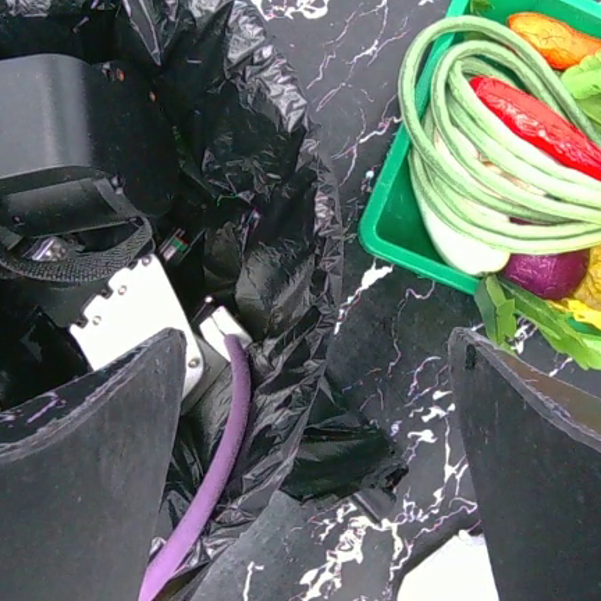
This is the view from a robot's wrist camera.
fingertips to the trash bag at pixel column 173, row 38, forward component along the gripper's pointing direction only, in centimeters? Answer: about 10.0 centimeters
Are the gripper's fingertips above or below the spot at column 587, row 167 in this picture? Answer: below
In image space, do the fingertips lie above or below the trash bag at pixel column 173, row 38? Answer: below
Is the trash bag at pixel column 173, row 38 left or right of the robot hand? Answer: left
